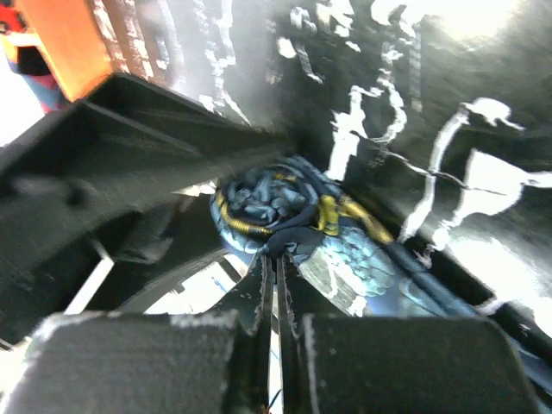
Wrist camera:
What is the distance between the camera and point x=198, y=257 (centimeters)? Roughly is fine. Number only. 16
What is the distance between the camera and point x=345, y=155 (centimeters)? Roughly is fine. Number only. 12
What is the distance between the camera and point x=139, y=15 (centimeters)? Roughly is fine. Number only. 21
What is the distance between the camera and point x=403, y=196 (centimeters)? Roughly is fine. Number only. 11
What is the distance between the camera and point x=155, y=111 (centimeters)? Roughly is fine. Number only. 15
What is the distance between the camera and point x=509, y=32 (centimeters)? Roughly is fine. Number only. 7
